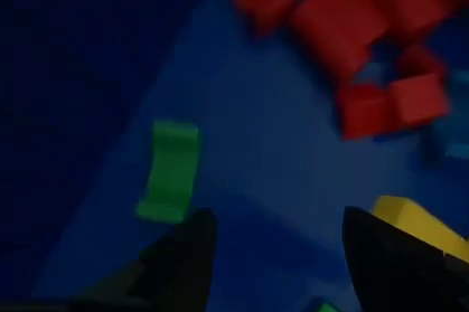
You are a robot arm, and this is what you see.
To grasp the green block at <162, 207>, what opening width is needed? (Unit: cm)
I'd say 3 cm.
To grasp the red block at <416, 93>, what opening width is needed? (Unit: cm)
I'd say 3 cm.
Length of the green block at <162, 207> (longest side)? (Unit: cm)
7 cm end to end.
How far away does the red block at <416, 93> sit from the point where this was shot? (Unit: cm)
About 24 cm from the camera.
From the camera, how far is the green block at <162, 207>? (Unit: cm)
Estimated at 24 cm.
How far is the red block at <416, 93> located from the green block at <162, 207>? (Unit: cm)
Roughly 19 cm in a straight line.
